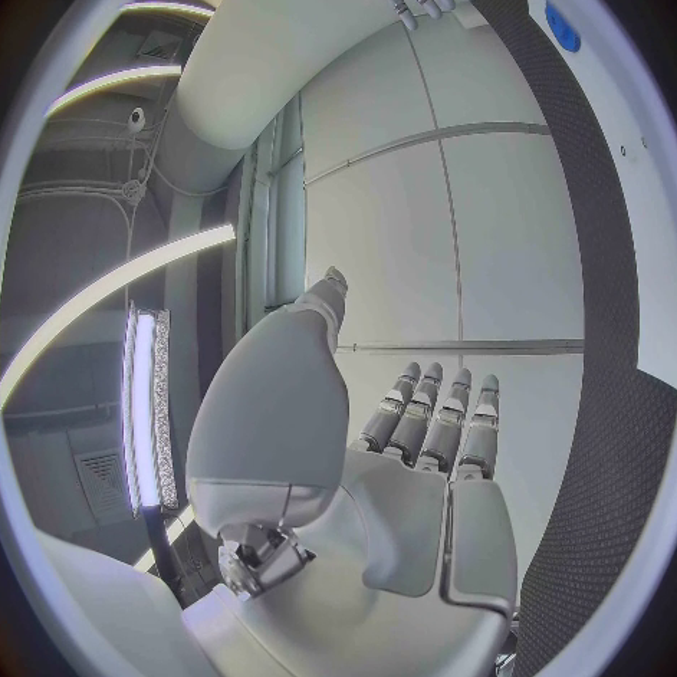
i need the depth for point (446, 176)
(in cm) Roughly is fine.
73
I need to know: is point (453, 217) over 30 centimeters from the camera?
yes
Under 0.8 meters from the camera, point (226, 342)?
no
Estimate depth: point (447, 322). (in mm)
807
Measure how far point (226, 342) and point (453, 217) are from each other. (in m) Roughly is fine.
1.84
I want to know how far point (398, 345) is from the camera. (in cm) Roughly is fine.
96
